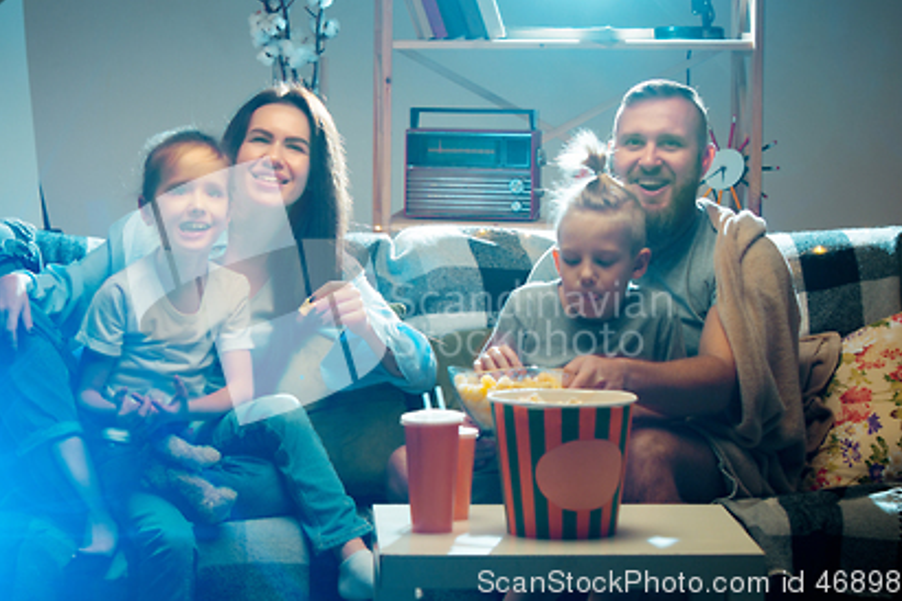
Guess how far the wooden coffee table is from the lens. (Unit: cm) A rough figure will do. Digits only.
134
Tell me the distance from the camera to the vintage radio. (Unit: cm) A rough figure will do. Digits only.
268
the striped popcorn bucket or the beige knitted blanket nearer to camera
striped popcorn bucket
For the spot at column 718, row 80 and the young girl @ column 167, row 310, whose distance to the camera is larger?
spot at column 718, row 80
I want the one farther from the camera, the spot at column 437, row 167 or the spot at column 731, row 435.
spot at column 437, row 167
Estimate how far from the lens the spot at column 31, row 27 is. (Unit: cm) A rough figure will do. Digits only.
328
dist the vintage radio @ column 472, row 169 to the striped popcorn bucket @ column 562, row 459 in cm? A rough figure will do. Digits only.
140
